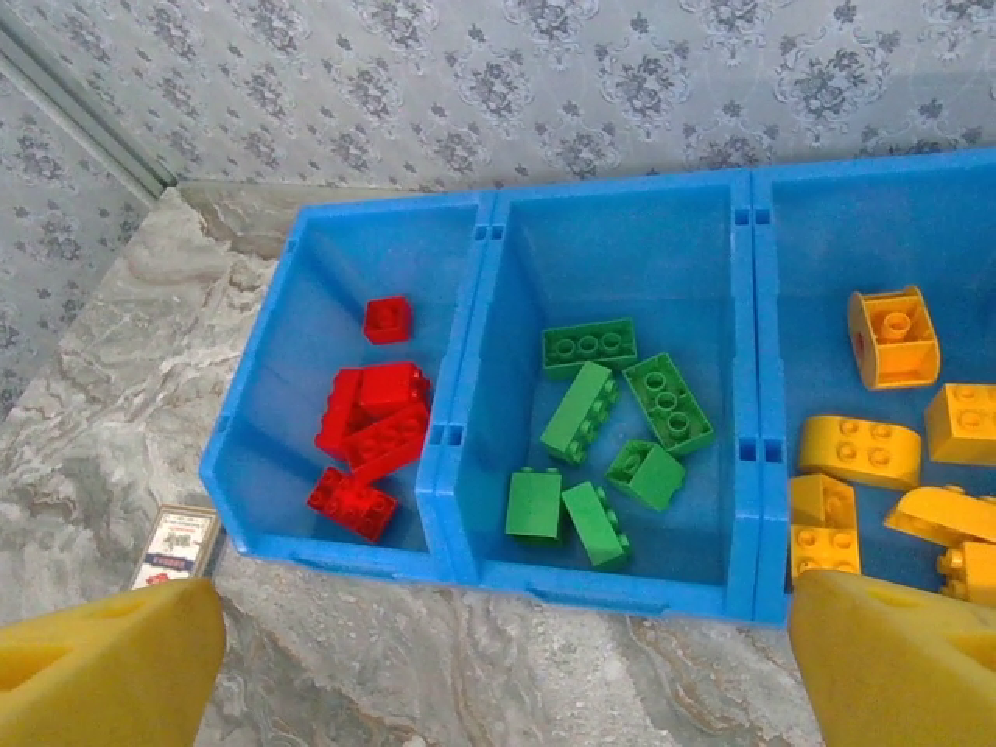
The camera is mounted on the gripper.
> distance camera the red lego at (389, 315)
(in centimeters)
About 48.6 cm
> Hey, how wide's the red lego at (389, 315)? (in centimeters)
About 3.9 cm
